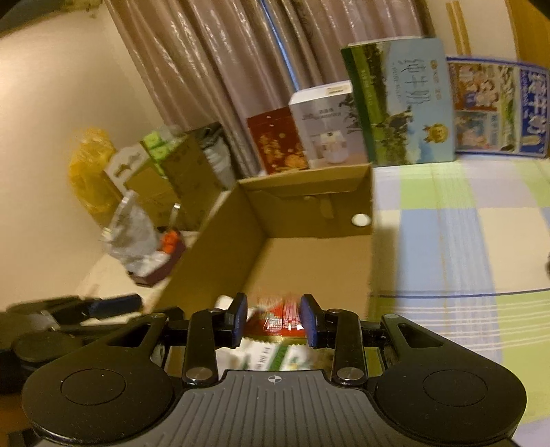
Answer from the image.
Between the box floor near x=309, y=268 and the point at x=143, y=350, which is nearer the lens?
the point at x=143, y=350
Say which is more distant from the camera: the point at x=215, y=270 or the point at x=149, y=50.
the point at x=149, y=50
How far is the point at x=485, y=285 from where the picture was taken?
9.9 inches
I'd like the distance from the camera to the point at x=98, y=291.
43.4 inches
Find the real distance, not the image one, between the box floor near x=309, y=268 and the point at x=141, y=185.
39.3 inches
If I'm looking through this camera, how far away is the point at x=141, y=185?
42.2 inches
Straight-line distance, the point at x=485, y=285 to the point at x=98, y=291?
58.5 inches
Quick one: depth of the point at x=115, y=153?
47.9 inches
